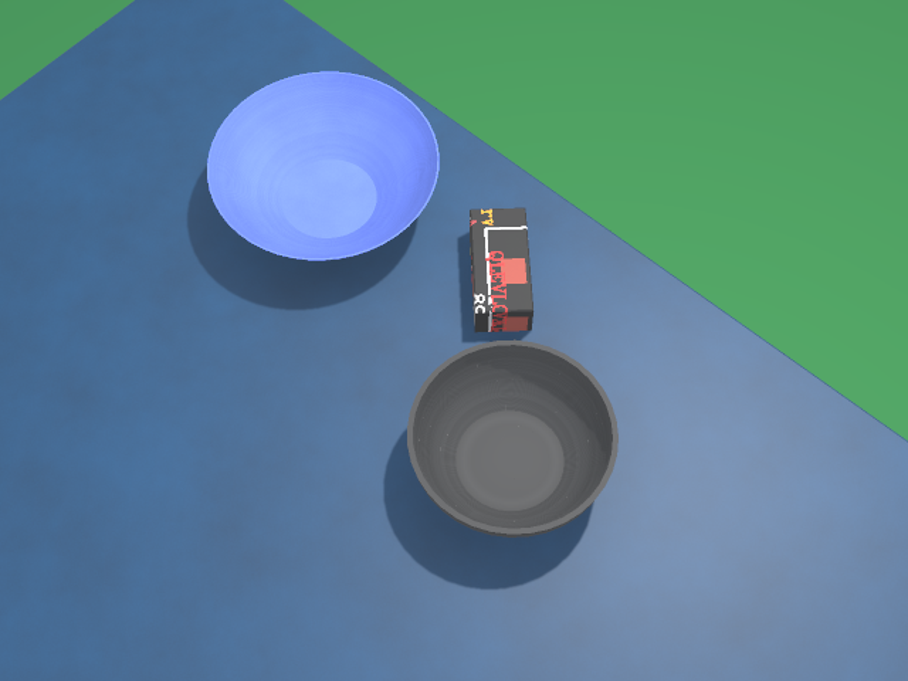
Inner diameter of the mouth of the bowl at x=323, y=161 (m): 0.134
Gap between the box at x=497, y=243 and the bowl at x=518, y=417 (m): 0.029
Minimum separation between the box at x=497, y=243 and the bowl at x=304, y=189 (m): 0.026
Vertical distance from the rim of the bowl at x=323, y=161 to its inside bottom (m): 0.037
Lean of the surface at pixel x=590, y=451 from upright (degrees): 37
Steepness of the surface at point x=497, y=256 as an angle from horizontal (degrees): 0
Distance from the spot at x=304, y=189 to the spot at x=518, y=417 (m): 0.202
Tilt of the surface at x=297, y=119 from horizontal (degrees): 43
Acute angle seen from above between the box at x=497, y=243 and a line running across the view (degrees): 88
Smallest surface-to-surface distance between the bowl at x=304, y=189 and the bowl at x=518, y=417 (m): 0.082
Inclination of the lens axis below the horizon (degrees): 62
